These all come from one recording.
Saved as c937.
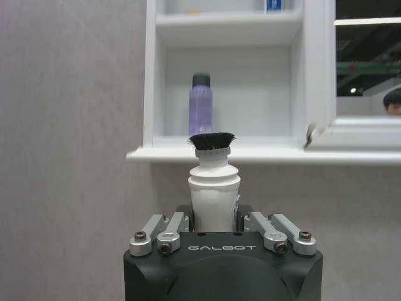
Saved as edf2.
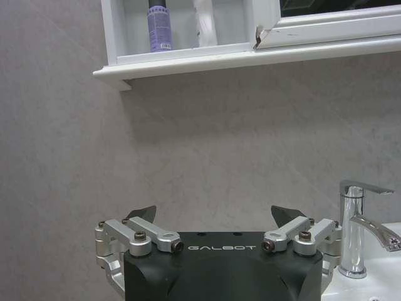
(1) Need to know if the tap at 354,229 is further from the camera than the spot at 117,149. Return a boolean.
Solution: False
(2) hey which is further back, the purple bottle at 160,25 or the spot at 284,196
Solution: spot at 284,196
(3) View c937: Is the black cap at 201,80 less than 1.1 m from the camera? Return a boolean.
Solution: True
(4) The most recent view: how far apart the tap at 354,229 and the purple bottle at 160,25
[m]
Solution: 0.549
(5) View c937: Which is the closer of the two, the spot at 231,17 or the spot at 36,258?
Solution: spot at 231,17
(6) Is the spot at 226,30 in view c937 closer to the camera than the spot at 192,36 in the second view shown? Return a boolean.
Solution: True
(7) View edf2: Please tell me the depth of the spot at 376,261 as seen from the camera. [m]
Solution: 0.536
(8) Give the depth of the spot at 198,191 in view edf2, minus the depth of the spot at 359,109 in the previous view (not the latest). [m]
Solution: 0.141
